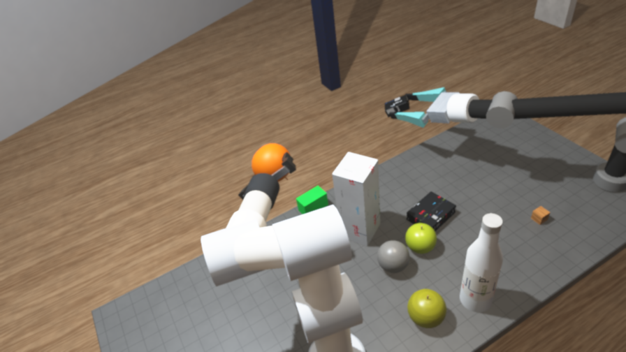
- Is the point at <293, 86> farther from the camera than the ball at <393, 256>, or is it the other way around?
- The point at <293, 86>.
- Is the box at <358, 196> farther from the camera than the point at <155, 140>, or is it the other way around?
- The point at <155, 140>.
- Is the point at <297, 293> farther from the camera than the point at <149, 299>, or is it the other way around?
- The point at <149, 299>.
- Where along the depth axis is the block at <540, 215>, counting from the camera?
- 98.9 cm.
